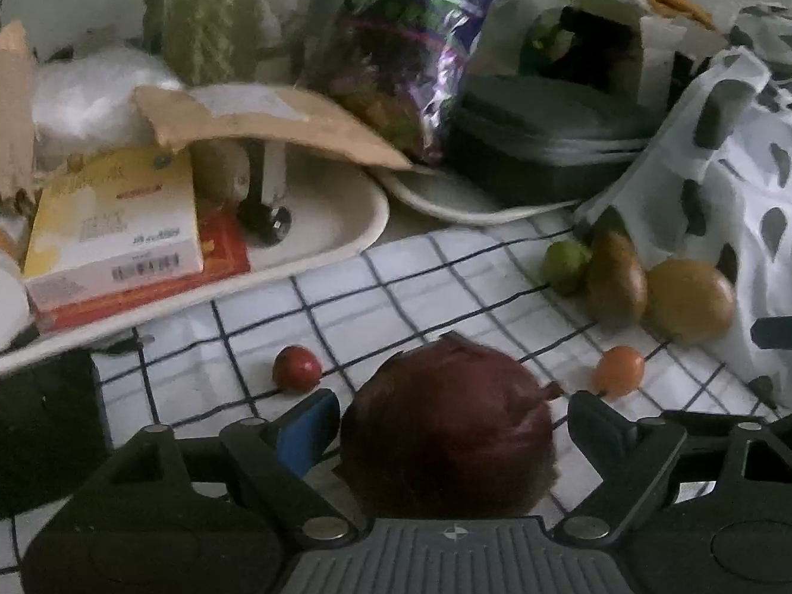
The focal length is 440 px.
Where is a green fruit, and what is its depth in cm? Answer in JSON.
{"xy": [565, 266], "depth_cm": 27.3}
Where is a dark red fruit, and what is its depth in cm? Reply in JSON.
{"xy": [452, 429], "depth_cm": 11.4}
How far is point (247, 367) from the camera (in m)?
0.192
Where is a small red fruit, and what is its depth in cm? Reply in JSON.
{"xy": [296, 368], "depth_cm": 18.6}
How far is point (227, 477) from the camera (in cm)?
8.4
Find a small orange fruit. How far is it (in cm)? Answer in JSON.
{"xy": [620, 371], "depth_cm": 22.3}
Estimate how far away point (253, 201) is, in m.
0.255
